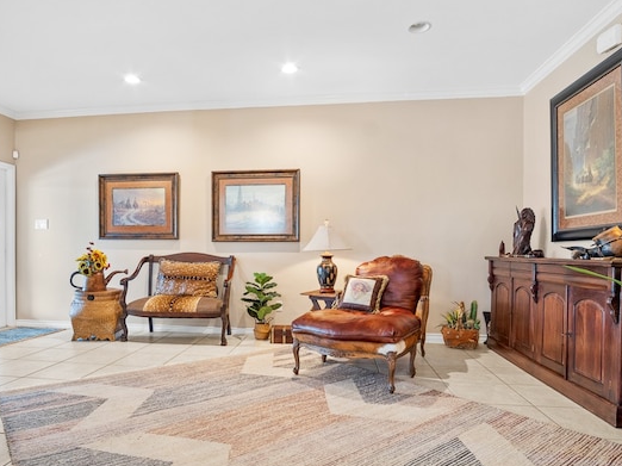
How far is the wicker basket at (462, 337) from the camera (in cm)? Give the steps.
Opposite edges: (441, 335), (479, 339)
Real size: about 36.9 cm
Apparent size = sqrt((479 - 441)^2 + (339 - 335)^2) = 38 px
Focal length: about 410 px
Distance from the camera = focal length * real size / apparent size = 410 * 36.9 / 38 = 398.1 cm
